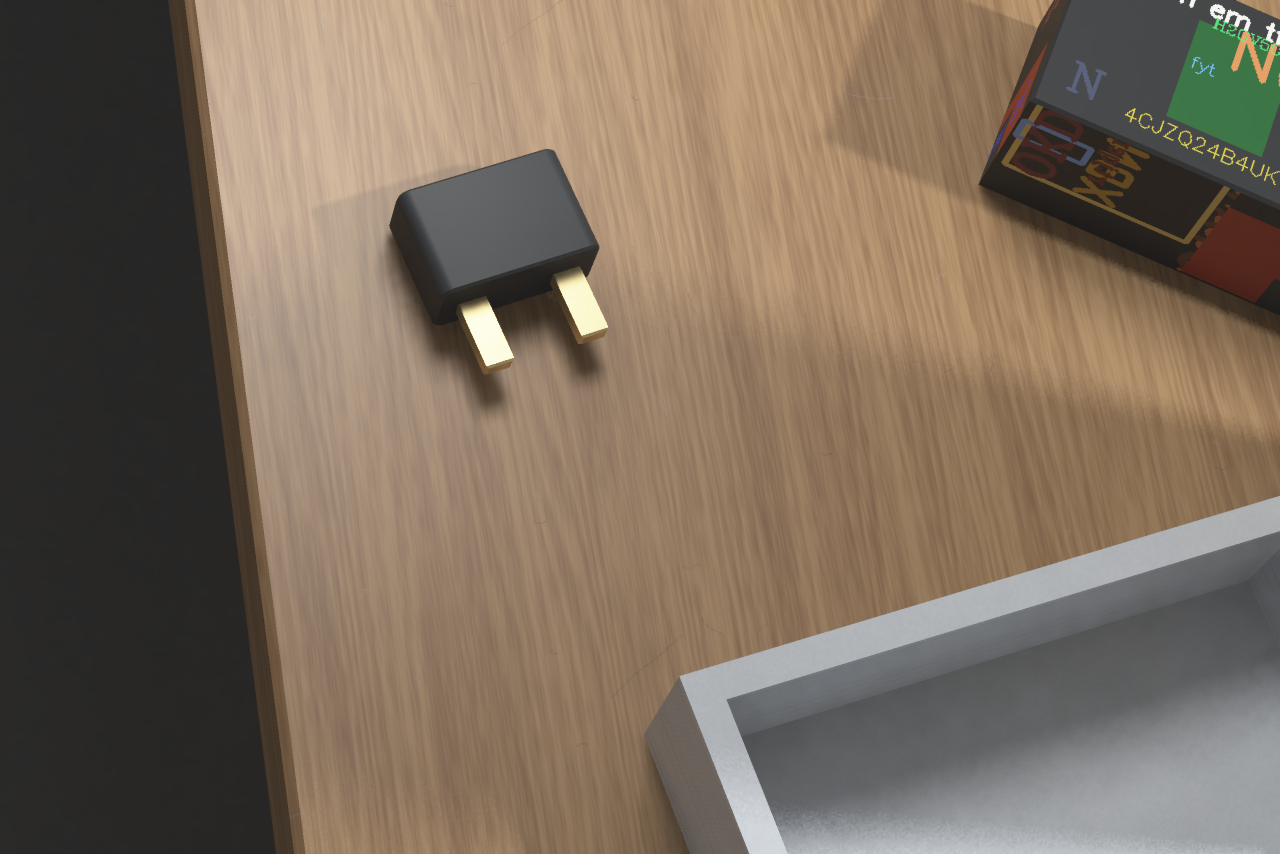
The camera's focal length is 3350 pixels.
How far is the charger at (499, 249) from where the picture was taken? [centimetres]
Around 70.4 cm.
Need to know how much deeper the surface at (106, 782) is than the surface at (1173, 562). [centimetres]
Around 66.9 cm.
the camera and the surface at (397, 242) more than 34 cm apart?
Yep.
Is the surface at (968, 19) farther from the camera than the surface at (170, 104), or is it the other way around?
The surface at (170, 104).
